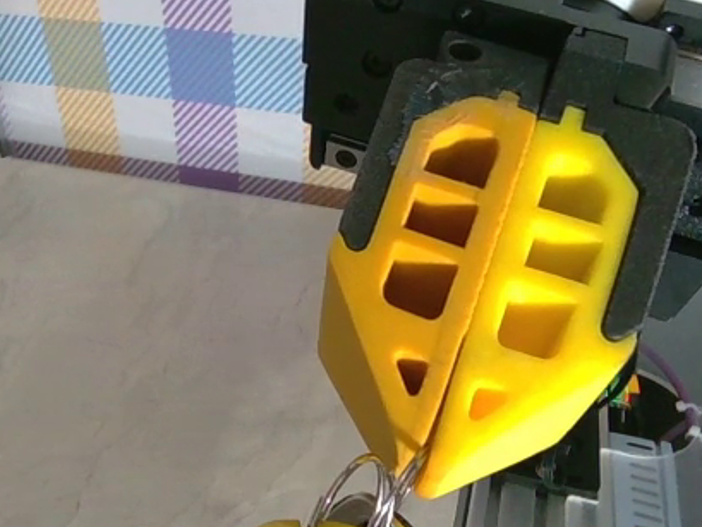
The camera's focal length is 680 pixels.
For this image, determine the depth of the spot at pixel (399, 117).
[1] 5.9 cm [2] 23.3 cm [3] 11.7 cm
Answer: [3]
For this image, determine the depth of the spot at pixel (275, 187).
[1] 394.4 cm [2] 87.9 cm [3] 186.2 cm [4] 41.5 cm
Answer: [2]
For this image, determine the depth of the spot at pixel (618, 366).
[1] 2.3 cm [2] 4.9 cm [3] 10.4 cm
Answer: [3]
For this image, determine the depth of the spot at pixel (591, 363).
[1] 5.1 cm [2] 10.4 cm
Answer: [2]
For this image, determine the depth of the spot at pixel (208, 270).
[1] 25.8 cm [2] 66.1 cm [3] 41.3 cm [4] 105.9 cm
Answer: [2]
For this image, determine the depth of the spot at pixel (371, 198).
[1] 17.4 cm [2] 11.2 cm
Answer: [2]
